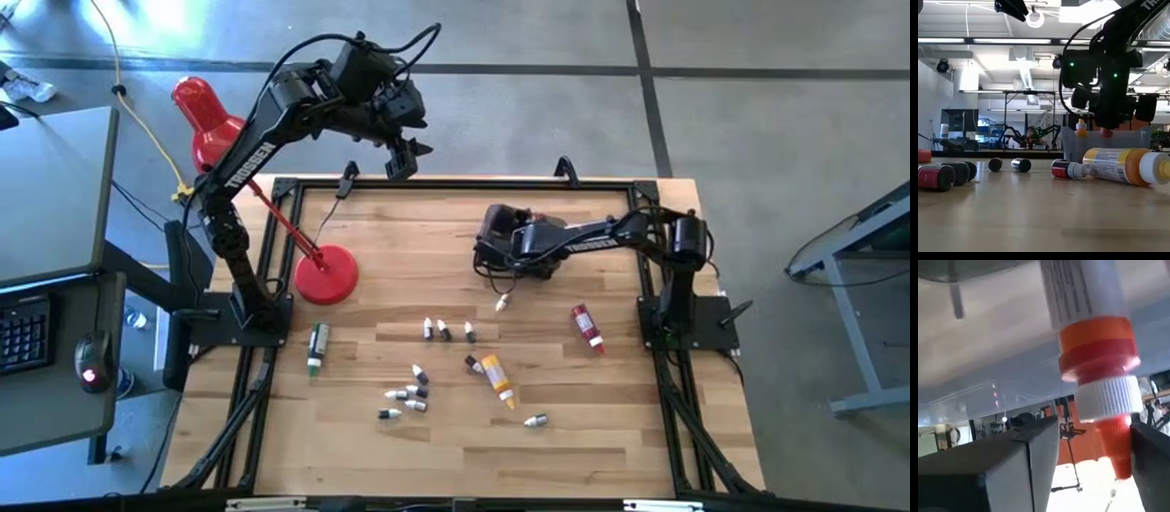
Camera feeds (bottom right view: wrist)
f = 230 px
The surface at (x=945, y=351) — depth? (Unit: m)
about 0.242 m
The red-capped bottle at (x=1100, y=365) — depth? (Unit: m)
about 0.090 m
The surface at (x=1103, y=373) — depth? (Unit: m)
about 0.091 m
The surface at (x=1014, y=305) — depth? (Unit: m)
about 0.183 m
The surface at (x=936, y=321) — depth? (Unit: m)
about 0.187 m
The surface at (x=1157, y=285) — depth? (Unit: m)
about 0.185 m
